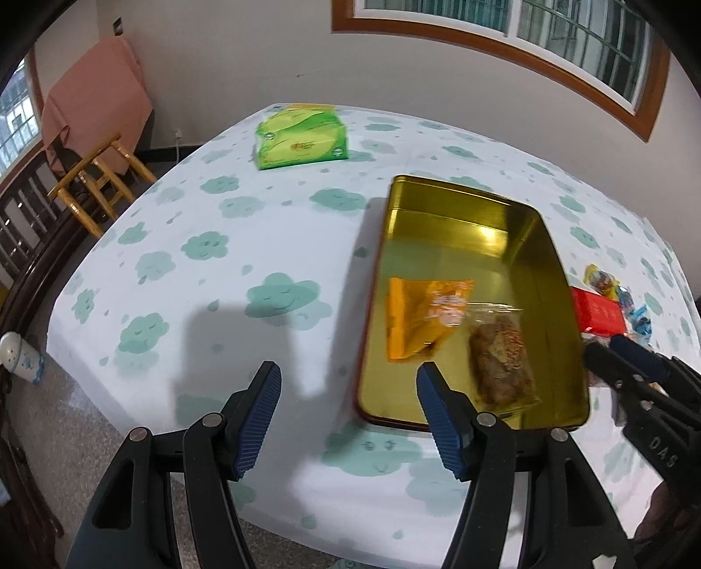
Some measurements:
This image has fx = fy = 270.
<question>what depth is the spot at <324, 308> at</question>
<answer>approx. 227 millimetres</answer>
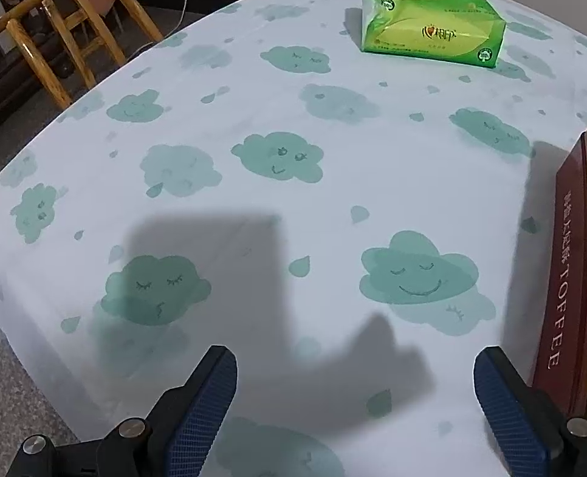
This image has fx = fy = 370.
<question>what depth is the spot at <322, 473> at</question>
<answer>approx. 145 millimetres</answer>
